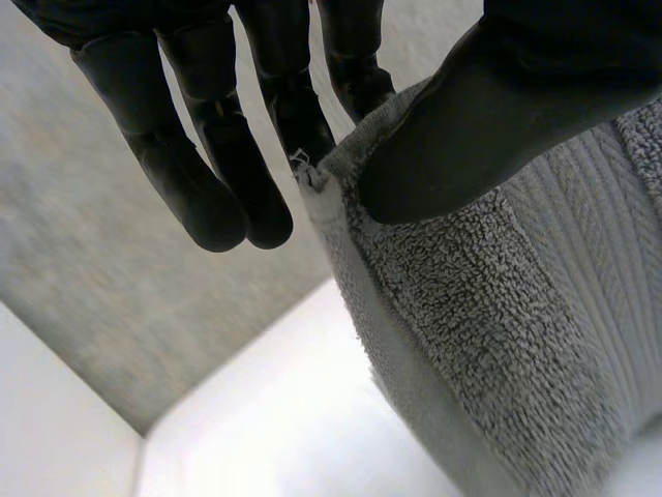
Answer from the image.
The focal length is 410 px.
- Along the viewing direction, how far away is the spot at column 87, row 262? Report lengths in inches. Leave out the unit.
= 22.6
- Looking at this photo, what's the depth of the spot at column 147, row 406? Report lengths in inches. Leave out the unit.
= 24.5
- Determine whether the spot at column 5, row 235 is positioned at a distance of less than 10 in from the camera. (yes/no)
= no
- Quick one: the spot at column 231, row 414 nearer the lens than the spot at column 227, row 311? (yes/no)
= yes
